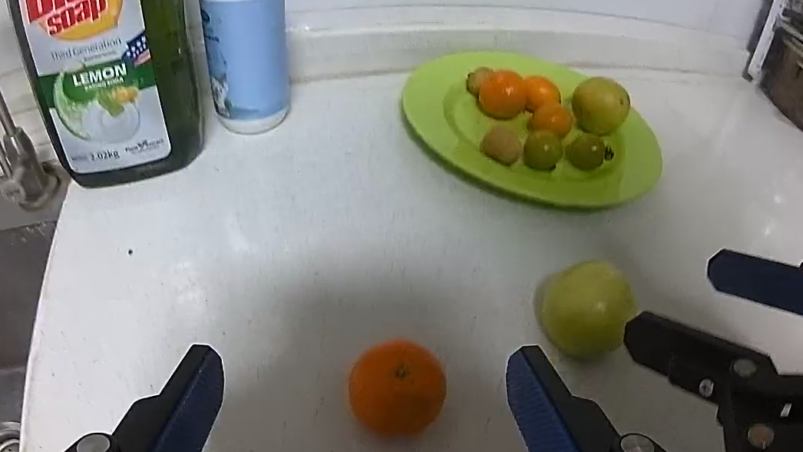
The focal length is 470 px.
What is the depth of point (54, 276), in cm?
24.6
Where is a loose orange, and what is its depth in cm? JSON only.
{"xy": [398, 387], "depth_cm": 17.7}
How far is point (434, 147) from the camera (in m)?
0.314
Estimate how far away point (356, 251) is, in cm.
27.2
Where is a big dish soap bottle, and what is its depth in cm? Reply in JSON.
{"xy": [106, 14], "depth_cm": 21.9}
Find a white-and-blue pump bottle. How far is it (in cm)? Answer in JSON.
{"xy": [248, 29], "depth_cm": 28.8}
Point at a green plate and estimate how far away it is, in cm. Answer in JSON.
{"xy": [624, 183], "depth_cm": 30.7}
